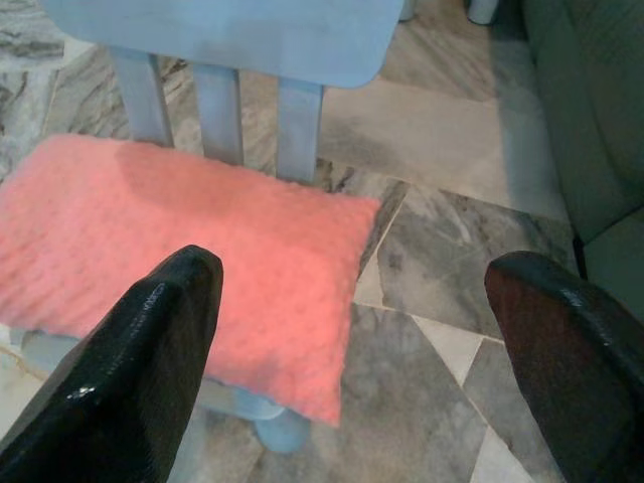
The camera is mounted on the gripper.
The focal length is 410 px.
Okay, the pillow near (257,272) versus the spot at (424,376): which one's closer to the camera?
the pillow near (257,272)
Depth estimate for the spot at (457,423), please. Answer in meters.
0.683 meters
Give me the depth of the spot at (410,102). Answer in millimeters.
1000 millimeters
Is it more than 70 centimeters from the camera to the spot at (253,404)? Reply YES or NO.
NO
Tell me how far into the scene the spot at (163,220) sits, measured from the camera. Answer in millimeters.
394 millimeters
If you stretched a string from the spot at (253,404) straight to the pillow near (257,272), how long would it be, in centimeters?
13.7 centimeters
